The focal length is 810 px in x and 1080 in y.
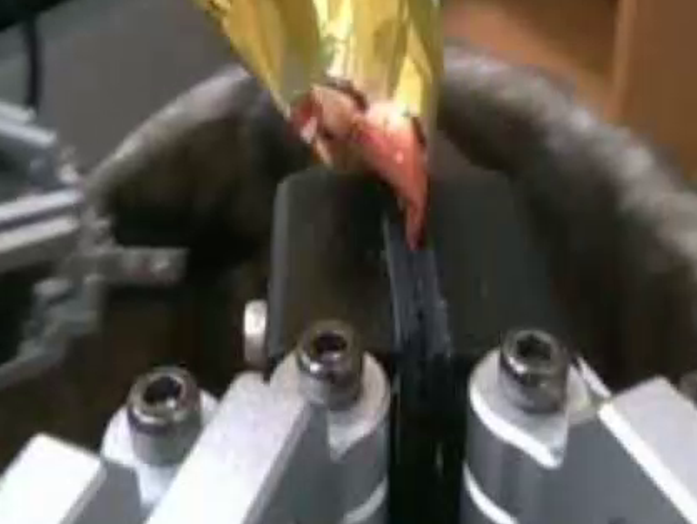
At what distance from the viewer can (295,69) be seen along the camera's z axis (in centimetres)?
11.4

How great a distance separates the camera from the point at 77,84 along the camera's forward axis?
79.4cm

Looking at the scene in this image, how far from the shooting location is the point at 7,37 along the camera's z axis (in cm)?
75.3

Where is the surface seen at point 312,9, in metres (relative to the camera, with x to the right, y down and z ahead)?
(-0.005, -0.026, 0.111)

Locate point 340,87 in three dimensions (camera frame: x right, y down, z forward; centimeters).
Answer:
(-0.1, -1.8, 11.1)

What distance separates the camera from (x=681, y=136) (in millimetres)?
832

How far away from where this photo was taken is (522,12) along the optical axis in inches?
38.63

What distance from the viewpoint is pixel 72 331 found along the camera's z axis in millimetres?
245

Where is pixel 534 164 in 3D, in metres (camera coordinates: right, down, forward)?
(0.052, -0.021, 0.233)

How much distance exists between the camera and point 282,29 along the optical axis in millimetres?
114

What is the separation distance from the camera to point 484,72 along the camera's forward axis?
0.785 feet

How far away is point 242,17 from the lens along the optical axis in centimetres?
11.5
